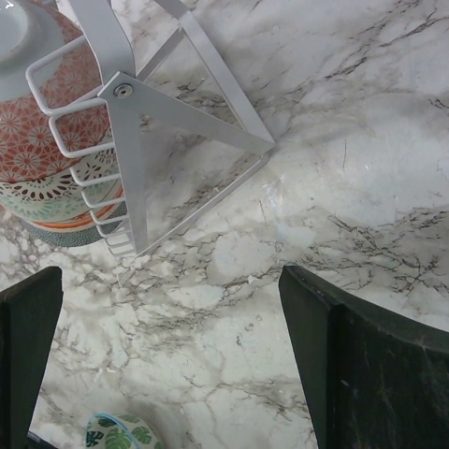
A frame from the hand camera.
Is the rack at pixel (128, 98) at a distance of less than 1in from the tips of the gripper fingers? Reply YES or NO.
NO.

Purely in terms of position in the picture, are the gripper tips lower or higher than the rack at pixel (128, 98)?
Lower.

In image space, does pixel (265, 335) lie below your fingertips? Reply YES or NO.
YES.

